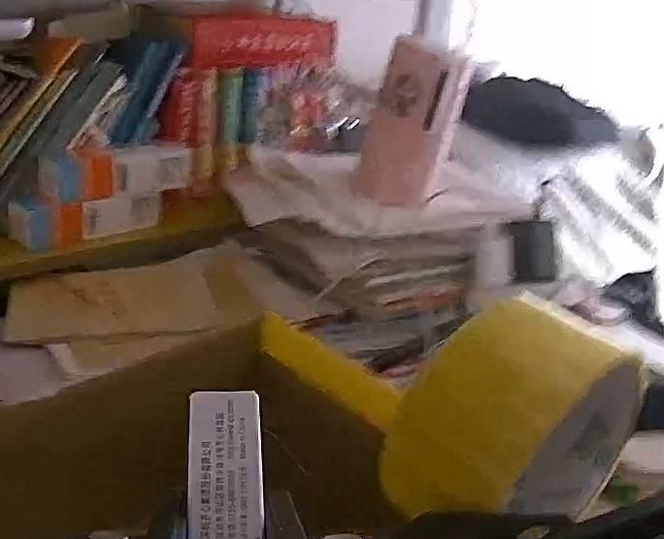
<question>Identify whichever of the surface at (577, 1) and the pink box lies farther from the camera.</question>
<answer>Probably the surface at (577, 1).</answer>
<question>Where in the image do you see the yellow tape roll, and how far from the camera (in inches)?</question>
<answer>(510, 422), 7.5 inches</answer>
